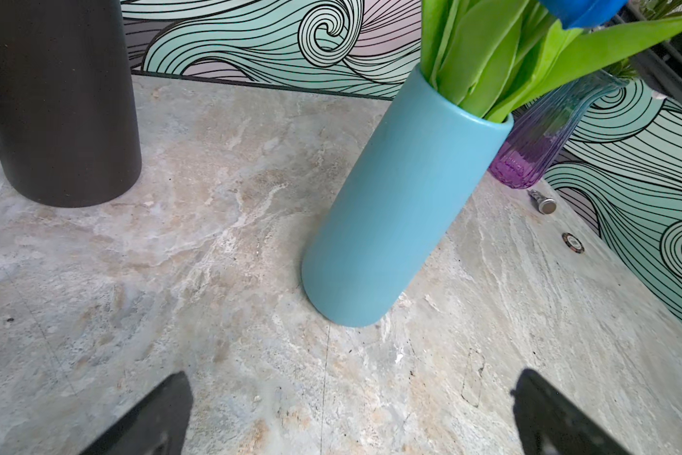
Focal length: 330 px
<question>Starting above the small metal bolt @ (544, 202), does the gripper need to move right in the image to reach the light blue vase @ (431, 149)?</question>
<answer>no</answer>
<question>If the light blue vase @ (431, 149) and the small metal bolt @ (544, 202) were swept leftward together in the camera's view, which of the light blue vase @ (431, 149) or the small metal bolt @ (544, 202) would be at the back, liable to be bumped from behind?</question>
<answer>the small metal bolt</answer>
<question>If pixel size alone were used to judge real size, would that method underestimate or overestimate the light blue vase @ (431, 149) relative to the small metal bolt @ (544, 202)?</question>
<answer>overestimate</answer>
<question>When painting this scene from back to front, would the small metal bolt @ (544, 202) be painted before the light blue vase @ (431, 149)?</question>
<answer>yes</answer>
